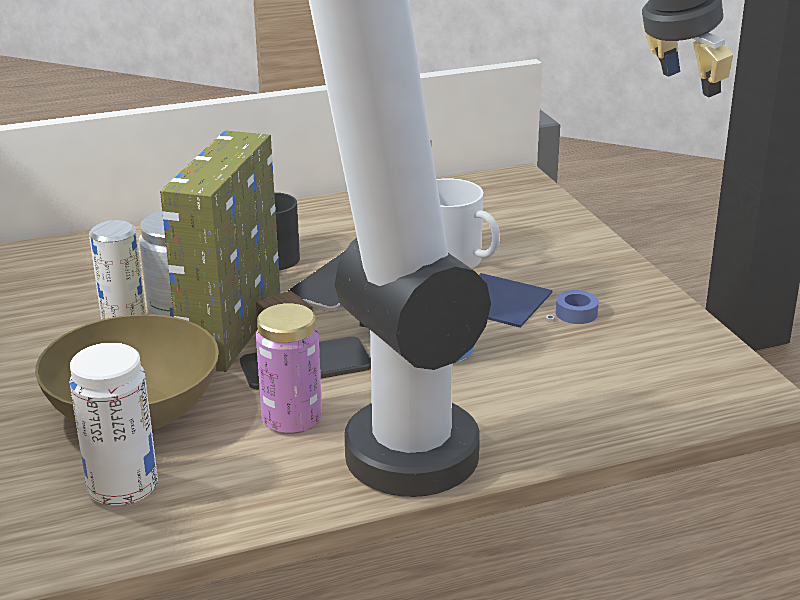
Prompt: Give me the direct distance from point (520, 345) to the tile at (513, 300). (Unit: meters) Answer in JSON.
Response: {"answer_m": 0.10}

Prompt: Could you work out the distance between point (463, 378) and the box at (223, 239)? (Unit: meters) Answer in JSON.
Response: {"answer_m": 0.31}

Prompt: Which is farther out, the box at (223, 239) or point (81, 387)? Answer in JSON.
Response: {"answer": "box at (223, 239)"}

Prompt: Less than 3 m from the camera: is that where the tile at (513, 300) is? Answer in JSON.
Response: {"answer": true}

